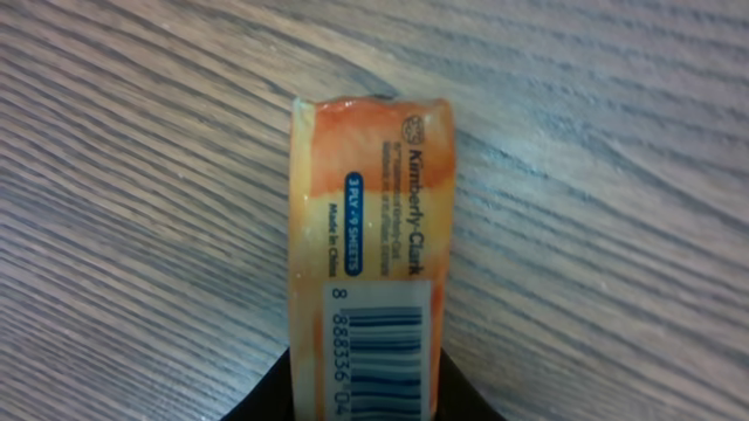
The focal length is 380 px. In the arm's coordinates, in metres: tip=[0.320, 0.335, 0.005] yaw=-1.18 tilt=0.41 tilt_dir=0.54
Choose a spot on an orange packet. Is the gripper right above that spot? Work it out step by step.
Orange packet: at (372, 145)
Where the gripper would land: (370, 347)
Error right in the picture ≈ 0.003 m
Error up in the picture ≈ 0.046 m
Picture right, in the arm's axes = (cos(yaw), sin(yaw)) = (cos(-1.18), sin(-1.18)) = (0.381, -0.925)
Picture up, in the arm's axes = (-sin(yaw), cos(yaw)) = (0.925, 0.381)
Move = error right × picture right + error up × picture up = 0.003 × (0.381, -0.925) + 0.046 × (0.925, 0.381) = (0.044, 0.015) m
Target = tip + move = (0.320, 0.335) + (0.044, 0.015) = (0.364, 0.350) m
Distance to move = √(0.044² + 0.015²) = 0.046 m
Lined up (within 0.02 m)? 0.046 ≥ 0.02, so no
